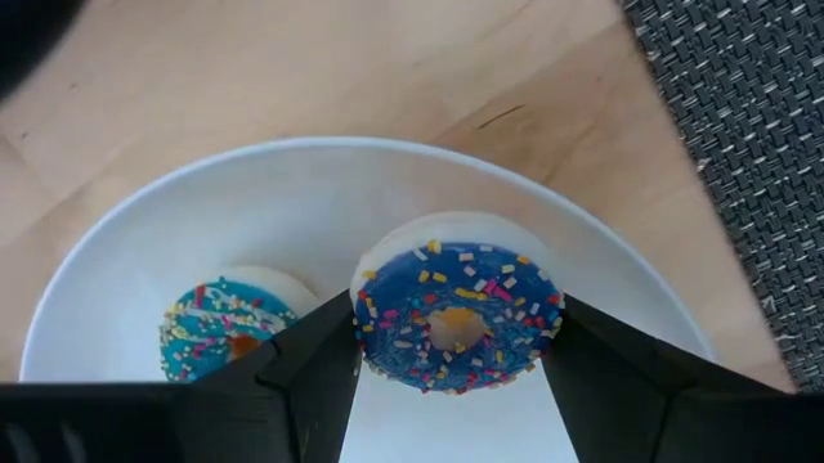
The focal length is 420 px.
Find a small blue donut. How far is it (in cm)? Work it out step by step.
Position in the image: (470, 275)
Edges: (355, 312), (561, 323)
Apparent span = √((561 - 355)² + (323 - 312)²) = 206 px
Physical span ≈ 4.3 cm
Distance = focal length × physical span / apparent span = 420 × 4.3 / 206 = 8.8 cm
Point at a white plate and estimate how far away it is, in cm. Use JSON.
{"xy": [285, 205], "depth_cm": 9.4}
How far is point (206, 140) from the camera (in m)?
0.111
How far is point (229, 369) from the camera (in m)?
0.064
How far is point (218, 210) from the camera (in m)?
0.096
